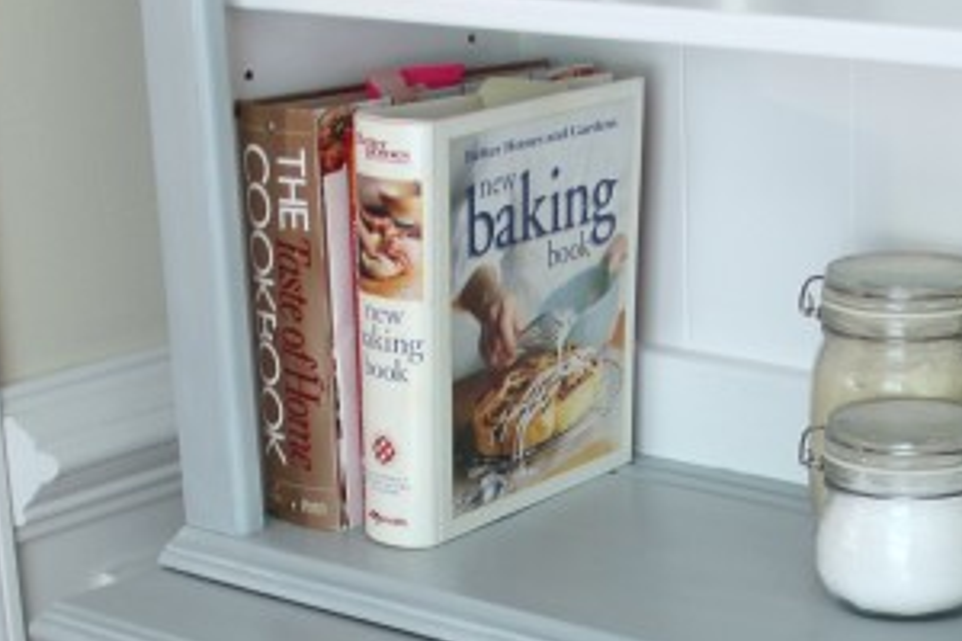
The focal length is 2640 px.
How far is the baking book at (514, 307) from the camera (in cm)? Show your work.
Edges: (493, 78), (493, 520)
True span ≈ 30.2 cm
Apparent span = 520 − 78 = 442 px
Distance = focal length × true span / apparent span = 2640 × 30.2 / 442 = 180.4 cm
